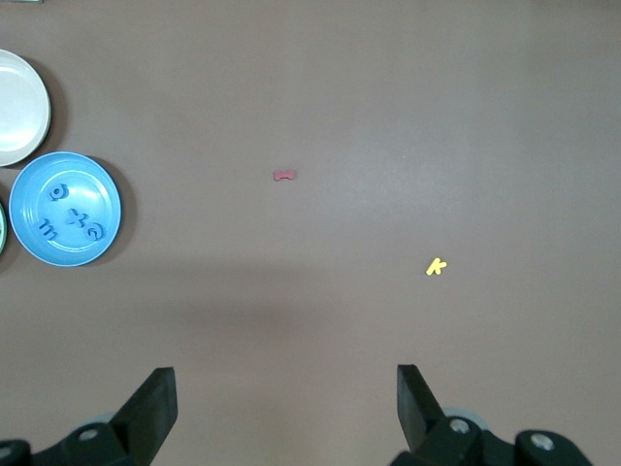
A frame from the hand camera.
What distance separates the point at (191, 367) from the camera? -> 67.9 cm
Identify the one closer to the camera: the point at (44, 82) or the point at (436, 415). -> the point at (436, 415)
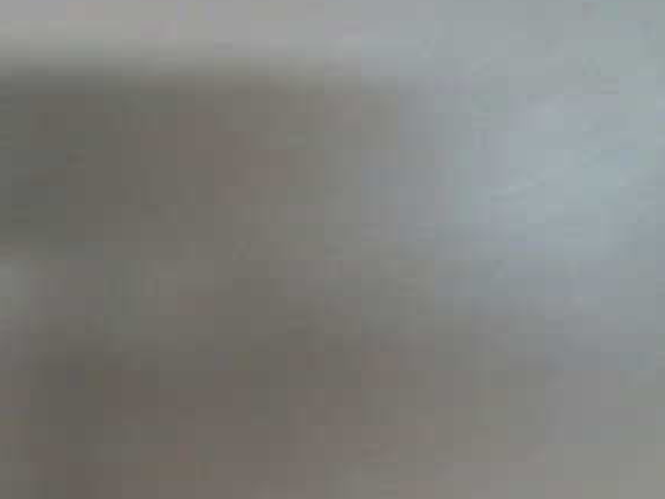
What distance separates the point at (594, 283) from the camera? -> 16.9 cm
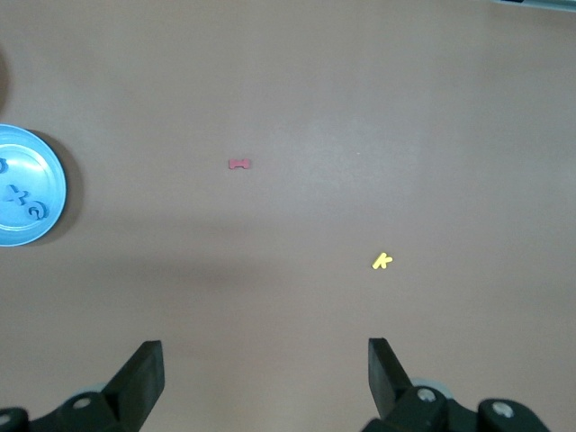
What distance separates the point at (472, 62) from the camera? -> 60.1 cm
